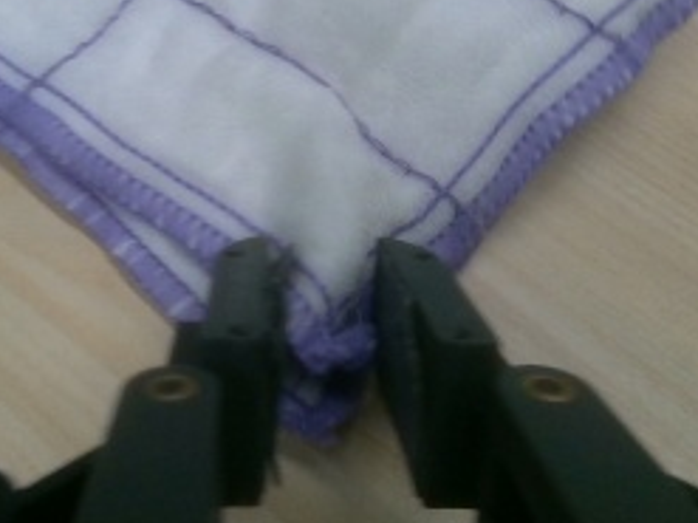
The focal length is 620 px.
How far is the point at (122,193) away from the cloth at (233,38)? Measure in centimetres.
~4 centimetres
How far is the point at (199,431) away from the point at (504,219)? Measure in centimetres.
~8 centimetres
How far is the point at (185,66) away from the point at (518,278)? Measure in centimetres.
~8 centimetres
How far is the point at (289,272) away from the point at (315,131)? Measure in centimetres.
~3 centimetres
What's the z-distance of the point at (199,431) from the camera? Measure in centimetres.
~6 centimetres
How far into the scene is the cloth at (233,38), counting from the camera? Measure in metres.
~0.12 metres
